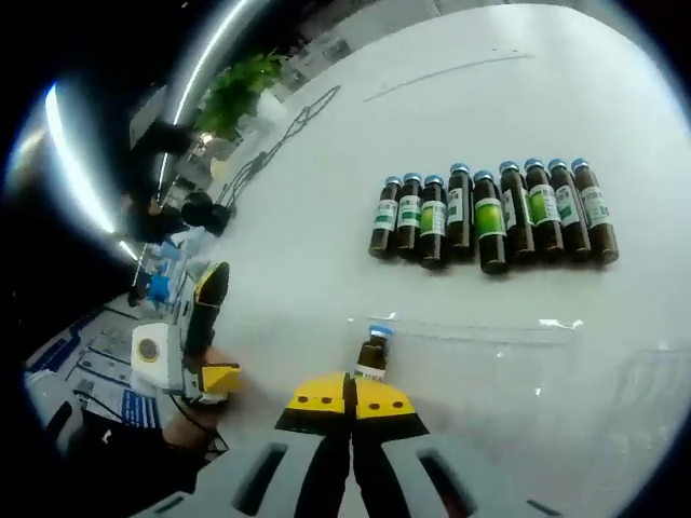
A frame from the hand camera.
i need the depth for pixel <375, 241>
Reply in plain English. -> I'd say 160 mm.
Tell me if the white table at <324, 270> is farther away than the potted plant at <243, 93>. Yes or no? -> no
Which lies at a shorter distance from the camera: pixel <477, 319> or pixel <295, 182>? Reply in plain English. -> Pixel <477, 319> is the nearer one.
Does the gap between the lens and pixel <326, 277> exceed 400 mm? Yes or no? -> no
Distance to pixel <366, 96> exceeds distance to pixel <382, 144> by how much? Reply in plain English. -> Estimated 81 mm.
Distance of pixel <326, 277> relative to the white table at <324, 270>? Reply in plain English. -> Somewhere around 9 mm.
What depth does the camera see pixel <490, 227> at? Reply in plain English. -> 111 mm from the camera.
